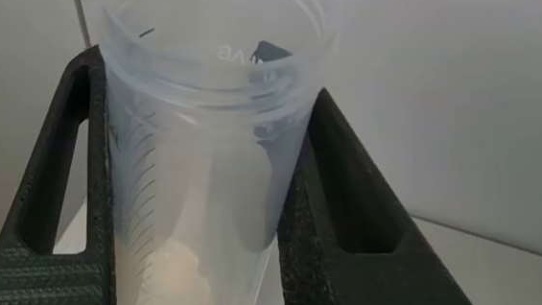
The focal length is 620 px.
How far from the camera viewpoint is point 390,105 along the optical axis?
39.1 cm

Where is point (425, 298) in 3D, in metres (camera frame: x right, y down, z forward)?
(0.017, 0.016, 0.078)

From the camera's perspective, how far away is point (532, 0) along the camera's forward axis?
1.022 feet

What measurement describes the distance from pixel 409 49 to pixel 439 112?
4.8 centimetres

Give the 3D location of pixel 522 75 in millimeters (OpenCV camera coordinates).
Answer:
(125, -41, 347)

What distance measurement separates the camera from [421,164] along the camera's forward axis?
42.1 centimetres

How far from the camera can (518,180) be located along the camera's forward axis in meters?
0.405

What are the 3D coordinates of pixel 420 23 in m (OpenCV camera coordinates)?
(0.075, -0.068, 0.339)

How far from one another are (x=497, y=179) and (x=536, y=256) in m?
0.066

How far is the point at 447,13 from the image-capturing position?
0.330m

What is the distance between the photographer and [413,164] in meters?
0.423

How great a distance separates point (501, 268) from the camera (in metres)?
0.433

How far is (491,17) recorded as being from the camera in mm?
325

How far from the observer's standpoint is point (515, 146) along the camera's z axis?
0.386 m
